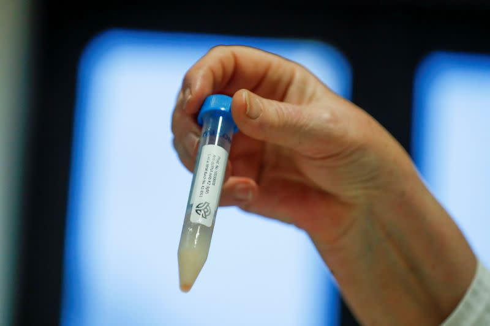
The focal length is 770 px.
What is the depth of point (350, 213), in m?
0.564
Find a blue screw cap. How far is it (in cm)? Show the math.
Position in the image: (217, 108)
Endpoints: (201, 106), (231, 110)
Apparent span = √((231 − 201)² + (110 − 106)²) = 30 px
Physical span ≈ 1.9 cm
Distance = focal length × physical span / apparent span = 770 × 1.9 / 30 = 48.8 cm
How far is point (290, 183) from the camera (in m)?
0.583
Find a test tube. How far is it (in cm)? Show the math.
Position in the image: (205, 186)
Endpoints: (187, 290), (222, 96)
Apparent span = √((222 − 187)² + (290 − 96)²) = 197 px
Physical span ≈ 11.7 cm
Distance = focal length × physical span / apparent span = 770 × 11.7 / 197 = 45.7 cm
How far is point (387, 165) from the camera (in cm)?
53.8
